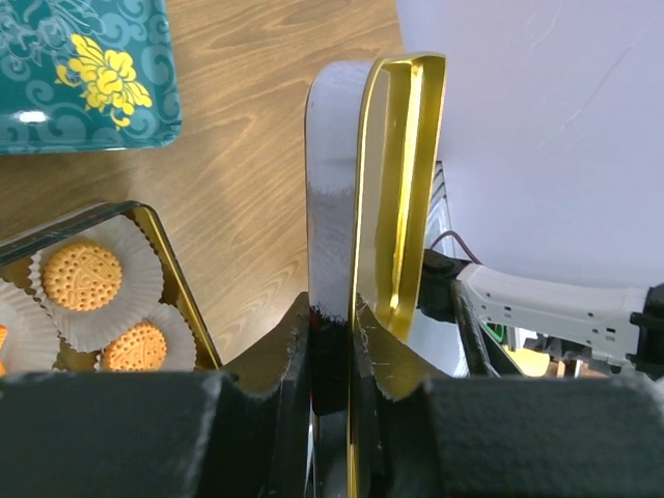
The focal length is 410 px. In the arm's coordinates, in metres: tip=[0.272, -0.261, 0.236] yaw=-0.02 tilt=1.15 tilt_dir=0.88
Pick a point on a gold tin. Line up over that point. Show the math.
Gold tin: pixel (17, 249)
Going straight down, the gripper lands at: (78, 263)
Gap right in the picture ≈ -0.041 m
Gap up in the picture ≈ 0.014 m
Picture right, in the arm's axes = (cos(yaw), sin(yaw)) = (cos(-0.02), sin(-0.02)) = (1.000, -0.020)
Picture up, in the arm's axes = (-sin(yaw), cos(yaw)) = (0.020, 1.000)
Move = gap right × picture right + gap up × picture up = -0.041 × (1.000, -0.020) + 0.014 × (0.020, 1.000) = (-0.041, 0.015) m
Goal = tip + move = (0.272, -0.261) + (-0.041, 0.015) = (0.231, -0.246) m
Length of the move = √((-0.041)² + 0.015²) = 0.044 m
Lined up before moving (within 0.02 m)? 0.044 ≥ 0.02, so no
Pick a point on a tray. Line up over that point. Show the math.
Tray: pixel (88, 82)
Going straight down, the gripper lands at: (78, 263)
Gap right in the picture ≈ 0.016 m
Gap up in the picture ≈ 0.125 m
Picture right, in the arm's axes = (cos(yaw), sin(yaw)) = (cos(-0.02), sin(-0.02)) = (1.000, -0.020)
Picture up, in the arm's axes = (-sin(yaw), cos(yaw)) = (0.020, 1.000)
Move = gap right × picture right + gap up × picture up = 0.016 × (1.000, -0.020) + 0.125 × (0.020, 1.000) = (0.018, 0.125) m
Goal = tip + move = (0.272, -0.261) + (0.018, 0.125) = (0.290, -0.136) m
Length of the move = √(0.018² + 0.125²) = 0.126 m
Lined up before moving (within 0.02 m)? 0.126 ≥ 0.02, so no
